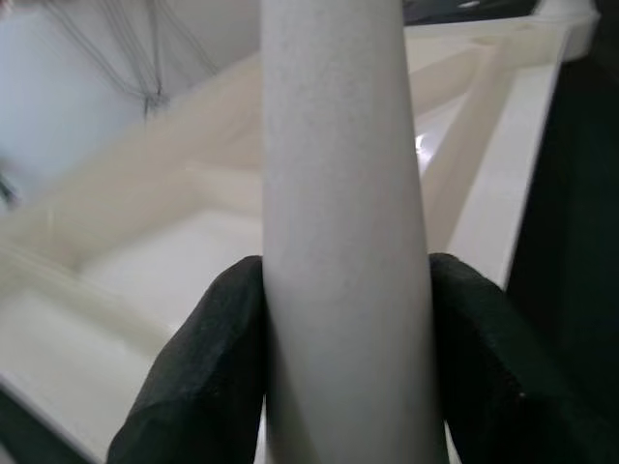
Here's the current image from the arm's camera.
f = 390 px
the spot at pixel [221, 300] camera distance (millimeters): 73
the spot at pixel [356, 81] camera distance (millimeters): 75
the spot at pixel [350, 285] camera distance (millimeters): 69
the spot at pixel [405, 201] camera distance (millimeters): 75
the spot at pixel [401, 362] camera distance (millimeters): 70
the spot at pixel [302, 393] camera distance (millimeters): 69
